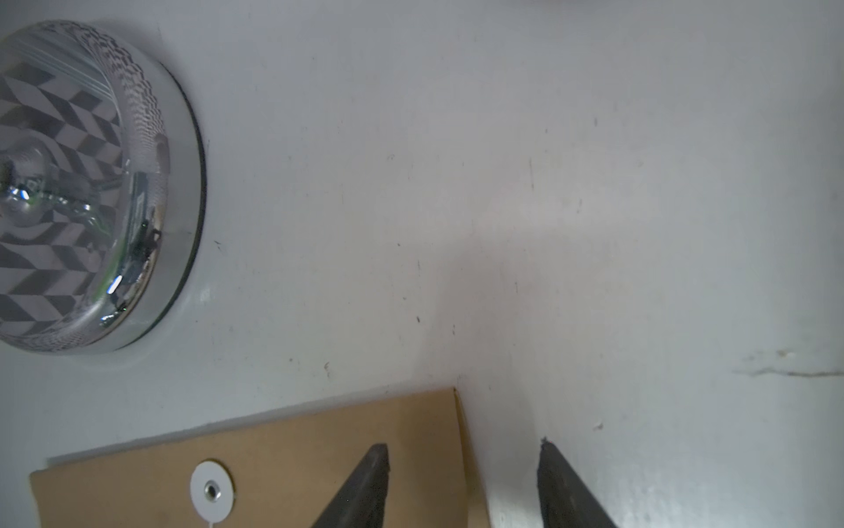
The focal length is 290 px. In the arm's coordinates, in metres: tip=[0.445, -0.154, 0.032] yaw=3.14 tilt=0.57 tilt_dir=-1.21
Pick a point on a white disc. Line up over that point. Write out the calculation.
White disc: at (212, 490)
Where the gripper would land: (458, 428)
Offset right in the picture ≈ -0.124 m
Offset up in the picture ≈ -0.039 m
Picture right, in the arm's axes = (cos(yaw), sin(yaw)) = (cos(3.14), sin(3.14)) = (-1.000, 0.002)
Picture up, in the arm's axes = (-sin(yaw), cos(yaw)) = (-0.002, -1.000)
Move = offset right * picture right + offset up * picture up = -0.124 * (-1.000, 0.002) + (-0.039) * (-0.002, -1.000) = (0.124, 0.039) m
Goal = tip + move = (0.445, -0.154) + (0.124, 0.039) = (0.569, -0.115) m
Distance to move = sqrt(0.124^2 + 0.039^2) = 0.130 m
Lined up before moving (within 0.02 m)? 0.130 >= 0.02, so no
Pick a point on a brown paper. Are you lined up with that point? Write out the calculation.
Brown paper: at (288, 460)
Where the gripper would land: (458, 428)
Offset right in the picture ≈ -0.078 m
Offset up in the picture ≈ -0.020 m
Picture right, in the arm's axes = (cos(yaw), sin(yaw)) = (cos(3.14), sin(3.14)) = (-1.000, 0.002)
Picture up, in the arm's axes = (-sin(yaw), cos(yaw)) = (-0.002, -1.000)
Move = offset right * picture right + offset up * picture up = -0.078 * (-1.000, 0.002) + (-0.020) * (-0.002, -1.000) = (0.078, 0.020) m
Goal = tip + move = (0.445, -0.154) + (0.078, 0.020) = (0.523, -0.134) m
Distance to move = sqrt(0.078^2 + 0.020^2) = 0.081 m
Lined up (within 0.02 m)? 0.081 >= 0.02, so no
